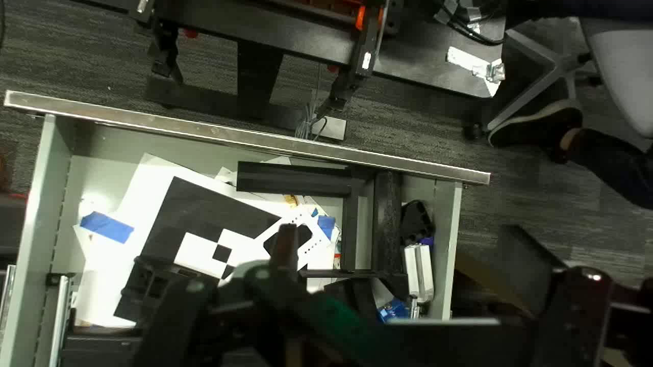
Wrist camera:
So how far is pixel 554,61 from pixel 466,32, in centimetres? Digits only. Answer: 91.6
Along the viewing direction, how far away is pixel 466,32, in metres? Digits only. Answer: 0.498
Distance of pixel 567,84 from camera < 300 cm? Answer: Yes.
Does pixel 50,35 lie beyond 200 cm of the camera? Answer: No.
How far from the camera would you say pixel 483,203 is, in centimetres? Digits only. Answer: 141.0
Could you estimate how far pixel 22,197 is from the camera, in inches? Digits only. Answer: 40.2
